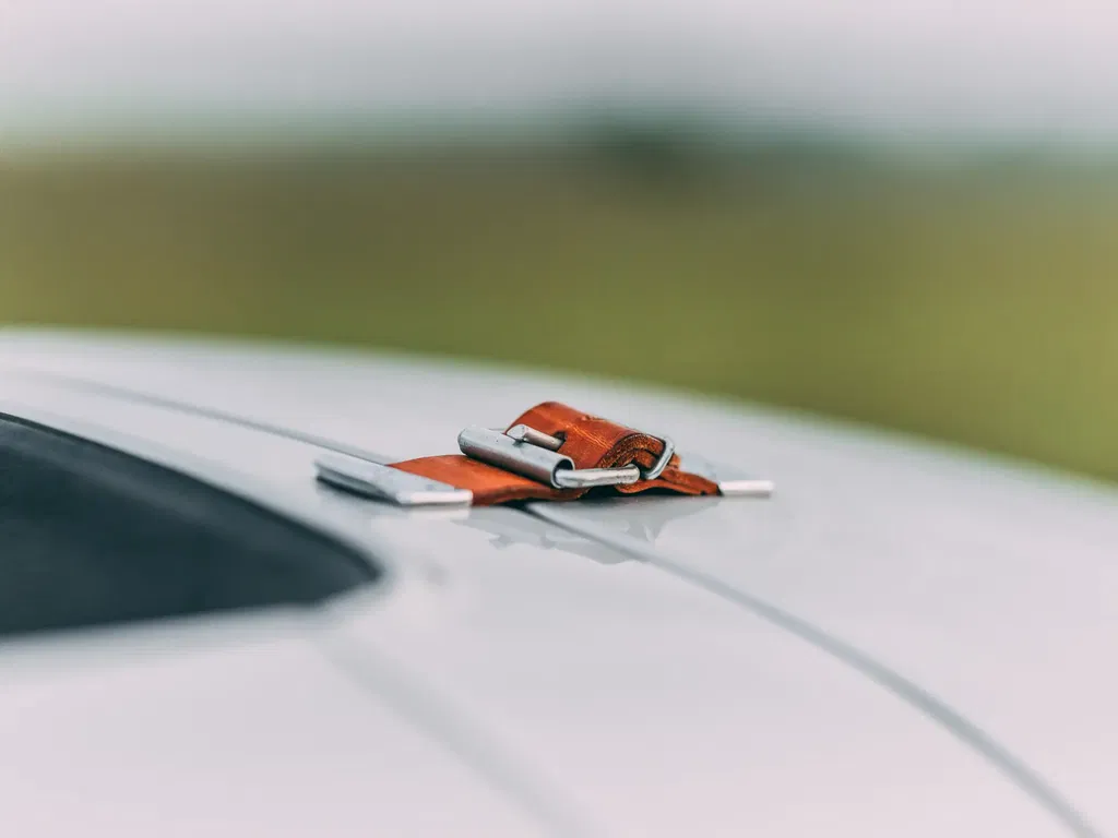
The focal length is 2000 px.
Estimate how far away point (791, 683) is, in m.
0.589
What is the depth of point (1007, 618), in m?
0.648
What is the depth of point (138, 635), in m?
0.565
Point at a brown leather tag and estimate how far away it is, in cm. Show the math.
Location: (574, 446)
Endpoints: (393, 466), (715, 483)
Span in pixels = sqrt((715 - 393)^2 + (483 - 466)^2) = 322 px
True span ≈ 12.0 cm
Depth = focal length * true span / span in pixels = 2000 * 12.0 / 322 = 74.5 cm
